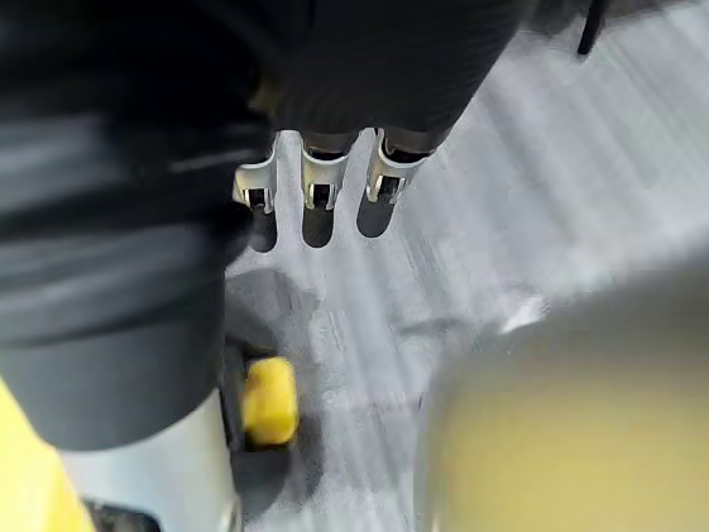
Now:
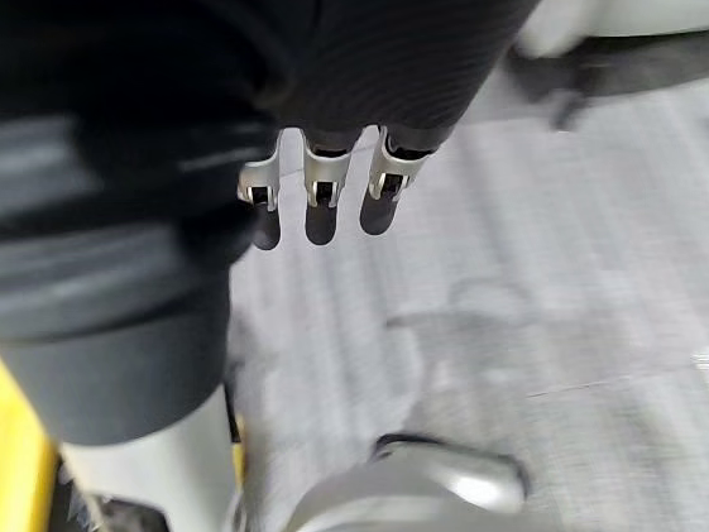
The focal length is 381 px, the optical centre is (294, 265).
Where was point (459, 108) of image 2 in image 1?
on the gripper
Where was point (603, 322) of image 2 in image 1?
[646, 227]
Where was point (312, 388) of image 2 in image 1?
[363, 324]
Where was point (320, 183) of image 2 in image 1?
on the gripper
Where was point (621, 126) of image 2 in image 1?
[642, 44]
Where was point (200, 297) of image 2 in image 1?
on the gripper
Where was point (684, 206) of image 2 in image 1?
out of view
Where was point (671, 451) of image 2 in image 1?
out of view
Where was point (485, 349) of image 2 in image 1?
[530, 267]
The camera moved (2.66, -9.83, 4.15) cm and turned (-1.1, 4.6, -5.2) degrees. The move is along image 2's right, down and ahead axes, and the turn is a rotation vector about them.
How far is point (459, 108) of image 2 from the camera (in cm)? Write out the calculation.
Same point in image 1: it moves with the camera, so can't triangulate
Depth ≈ 8.1 cm
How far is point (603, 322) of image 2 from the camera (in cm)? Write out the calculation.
Same point in image 1: (646, 227)
Lens distortion: small
With the camera's turn undone = (646, 227) rotated by (1.1, -4.6, 5.2) degrees = (596, 251)
Parallax in y = 251 - 322 = -71 px
Pixels from centre = 251 - 265 = -14 px
Depth = (focal length × move down - pixels from centre × move ahead) / parallax = (381 × (-9.83) - (-14) × 4.15) / (-71) = (-3745.23 - (-58.1)) / (-71) = -3687.13 / (-71) = 51.9 cm
